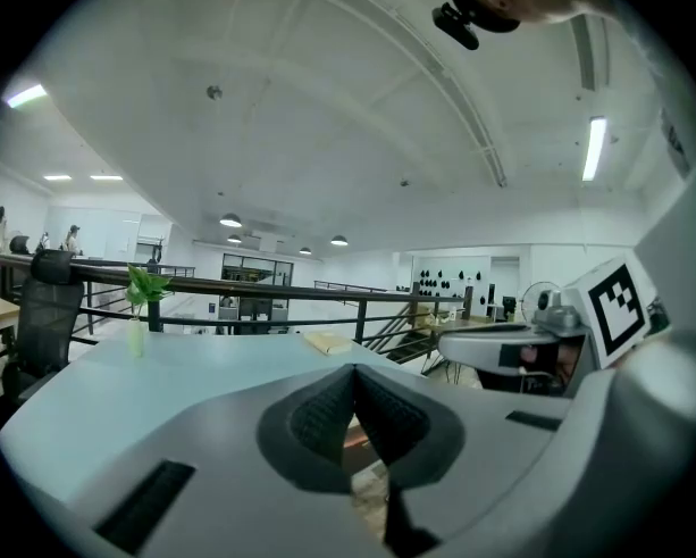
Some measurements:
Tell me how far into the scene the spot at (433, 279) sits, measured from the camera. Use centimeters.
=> 564.4
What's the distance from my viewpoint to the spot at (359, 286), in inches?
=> 239.8
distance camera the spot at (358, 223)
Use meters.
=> 5.841
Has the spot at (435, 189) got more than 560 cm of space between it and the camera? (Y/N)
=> N
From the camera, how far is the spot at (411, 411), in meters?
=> 0.057
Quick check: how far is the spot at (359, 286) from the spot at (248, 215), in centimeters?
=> 475.4
